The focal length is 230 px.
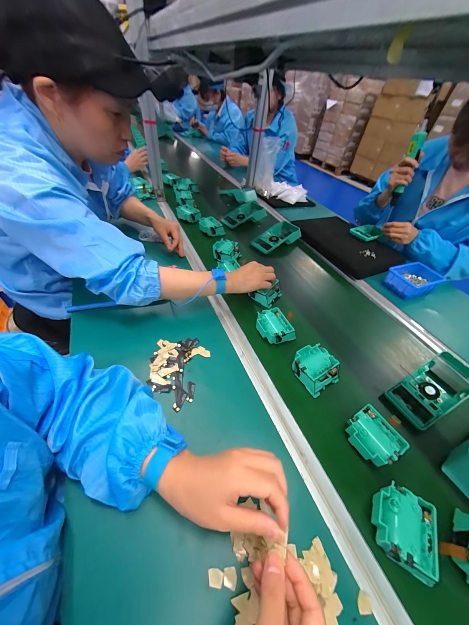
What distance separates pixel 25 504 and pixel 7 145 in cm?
52.1

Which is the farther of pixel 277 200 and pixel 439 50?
pixel 277 200

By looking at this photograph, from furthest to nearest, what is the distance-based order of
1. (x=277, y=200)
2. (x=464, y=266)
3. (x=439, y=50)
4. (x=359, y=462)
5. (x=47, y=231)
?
1. (x=277, y=200)
2. (x=464, y=266)
3. (x=439, y=50)
4. (x=47, y=231)
5. (x=359, y=462)

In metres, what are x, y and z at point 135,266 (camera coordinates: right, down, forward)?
(-0.187, -0.086, 0.432)

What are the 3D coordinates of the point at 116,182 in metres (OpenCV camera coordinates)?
(-0.353, -0.390, 0.687)

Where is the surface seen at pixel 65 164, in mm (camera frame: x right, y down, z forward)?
(-327, -286, 444)

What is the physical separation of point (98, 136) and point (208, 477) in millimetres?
580

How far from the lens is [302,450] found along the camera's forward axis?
358 mm

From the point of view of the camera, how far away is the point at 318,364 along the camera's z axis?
436 millimetres

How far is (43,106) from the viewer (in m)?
0.38

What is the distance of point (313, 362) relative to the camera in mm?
440

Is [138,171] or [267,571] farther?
[138,171]

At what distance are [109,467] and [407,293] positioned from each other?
0.79 meters

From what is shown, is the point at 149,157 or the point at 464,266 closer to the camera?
the point at 464,266

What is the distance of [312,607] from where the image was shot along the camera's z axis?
200mm

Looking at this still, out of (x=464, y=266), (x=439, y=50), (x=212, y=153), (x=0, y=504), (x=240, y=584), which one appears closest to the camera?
(x=0, y=504)

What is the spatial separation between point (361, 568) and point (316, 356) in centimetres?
28.3

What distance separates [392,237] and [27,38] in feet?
3.36

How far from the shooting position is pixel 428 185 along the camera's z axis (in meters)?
0.82

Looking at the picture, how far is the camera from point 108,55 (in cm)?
36.2

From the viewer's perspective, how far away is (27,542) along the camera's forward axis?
203mm

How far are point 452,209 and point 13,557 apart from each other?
125.0 centimetres

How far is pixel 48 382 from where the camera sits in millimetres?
291
